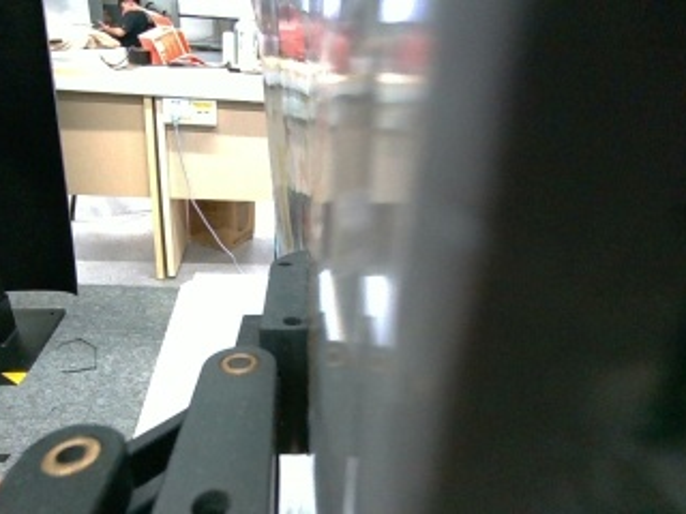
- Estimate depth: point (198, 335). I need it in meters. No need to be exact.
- 0.4 m
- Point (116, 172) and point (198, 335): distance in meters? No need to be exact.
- 1.4 m
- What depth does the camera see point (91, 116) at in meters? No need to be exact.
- 1.5 m
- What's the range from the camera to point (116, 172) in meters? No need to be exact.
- 1.6 m
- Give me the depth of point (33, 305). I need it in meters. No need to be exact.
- 1.5 m
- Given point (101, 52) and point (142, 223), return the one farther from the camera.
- point (142, 223)
